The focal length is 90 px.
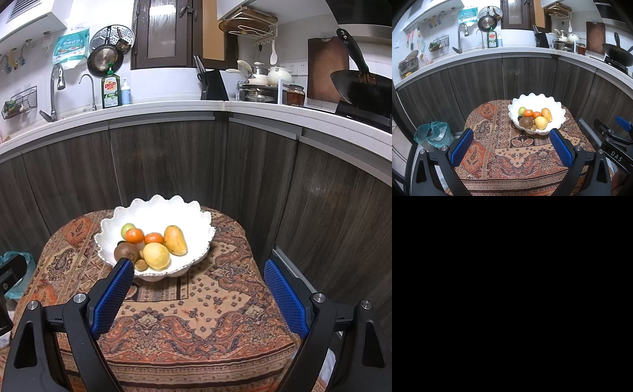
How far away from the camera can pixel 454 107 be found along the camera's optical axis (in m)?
0.68

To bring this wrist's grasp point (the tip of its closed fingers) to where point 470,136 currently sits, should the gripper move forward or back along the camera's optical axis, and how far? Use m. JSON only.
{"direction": "back", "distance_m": 0.034}

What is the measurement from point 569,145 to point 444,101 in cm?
83.1

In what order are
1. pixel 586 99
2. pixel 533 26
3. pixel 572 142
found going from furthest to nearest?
pixel 533 26
pixel 586 99
pixel 572 142

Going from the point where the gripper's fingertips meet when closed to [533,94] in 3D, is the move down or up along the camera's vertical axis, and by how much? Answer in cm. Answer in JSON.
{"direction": "up", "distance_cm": 8.2}

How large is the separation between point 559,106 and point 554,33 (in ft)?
3.77

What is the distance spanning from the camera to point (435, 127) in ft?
2.24

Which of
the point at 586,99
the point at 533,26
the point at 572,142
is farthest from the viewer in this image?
the point at 533,26

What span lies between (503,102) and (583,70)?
553 millimetres

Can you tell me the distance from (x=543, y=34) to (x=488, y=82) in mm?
938

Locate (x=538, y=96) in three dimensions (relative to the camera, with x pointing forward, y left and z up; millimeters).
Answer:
(534, -162, 35)

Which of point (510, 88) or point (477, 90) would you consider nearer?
point (477, 90)

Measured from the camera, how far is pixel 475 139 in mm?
357

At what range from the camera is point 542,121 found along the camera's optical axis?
0.37m

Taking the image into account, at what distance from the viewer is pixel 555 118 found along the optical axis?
16.89 inches

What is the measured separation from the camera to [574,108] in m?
0.54

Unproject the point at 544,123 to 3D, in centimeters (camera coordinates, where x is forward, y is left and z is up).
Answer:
(36.9, -13.9, -8.7)

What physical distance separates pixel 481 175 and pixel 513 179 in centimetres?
10.9

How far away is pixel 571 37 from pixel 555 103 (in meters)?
0.93

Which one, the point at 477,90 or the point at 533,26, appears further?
the point at 533,26

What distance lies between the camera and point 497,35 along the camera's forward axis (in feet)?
2.79

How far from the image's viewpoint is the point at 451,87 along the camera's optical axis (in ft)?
1.93

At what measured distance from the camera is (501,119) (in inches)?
18.40

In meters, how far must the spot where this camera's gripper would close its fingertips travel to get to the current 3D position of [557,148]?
0.07

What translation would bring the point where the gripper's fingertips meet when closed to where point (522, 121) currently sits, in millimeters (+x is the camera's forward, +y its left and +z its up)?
(254, -47, -45)

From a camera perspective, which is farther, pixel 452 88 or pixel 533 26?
pixel 533 26

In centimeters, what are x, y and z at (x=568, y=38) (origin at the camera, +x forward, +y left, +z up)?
(77.2, -70.0, 78.4)
